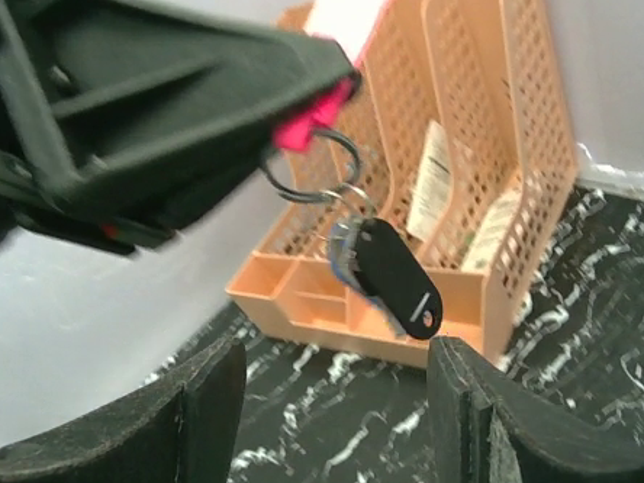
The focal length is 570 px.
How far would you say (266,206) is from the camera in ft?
2.881

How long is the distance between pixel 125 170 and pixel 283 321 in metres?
0.542

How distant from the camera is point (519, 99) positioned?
0.554 meters

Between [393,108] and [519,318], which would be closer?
[519,318]

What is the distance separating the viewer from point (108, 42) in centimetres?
17.4

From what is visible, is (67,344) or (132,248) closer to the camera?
(132,248)

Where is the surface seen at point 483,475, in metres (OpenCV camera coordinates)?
(0.025, 0.036, 0.085)

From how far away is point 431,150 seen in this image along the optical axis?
2.309 feet

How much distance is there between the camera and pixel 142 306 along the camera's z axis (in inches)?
31.92

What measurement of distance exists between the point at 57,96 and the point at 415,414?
472 mm

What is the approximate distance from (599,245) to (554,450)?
0.591 meters

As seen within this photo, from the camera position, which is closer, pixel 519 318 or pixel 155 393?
pixel 155 393

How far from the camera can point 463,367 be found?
11.1 cm

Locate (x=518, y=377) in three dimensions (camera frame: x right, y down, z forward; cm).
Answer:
(18.8, 13.0, 52.6)

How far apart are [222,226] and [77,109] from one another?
694 mm

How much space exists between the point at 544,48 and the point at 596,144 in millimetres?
143

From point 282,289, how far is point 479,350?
0.788ft

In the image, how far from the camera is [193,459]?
0.098 meters

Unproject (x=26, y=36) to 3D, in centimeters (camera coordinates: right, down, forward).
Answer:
(-8.1, -5.6, 16.6)

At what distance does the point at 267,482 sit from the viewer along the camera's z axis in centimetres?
57.9

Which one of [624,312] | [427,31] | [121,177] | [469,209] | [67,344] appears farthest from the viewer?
[67,344]

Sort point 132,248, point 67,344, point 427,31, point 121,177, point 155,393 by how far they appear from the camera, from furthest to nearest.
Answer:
point 67,344
point 427,31
point 132,248
point 121,177
point 155,393

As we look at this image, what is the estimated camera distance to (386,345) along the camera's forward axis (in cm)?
59.8
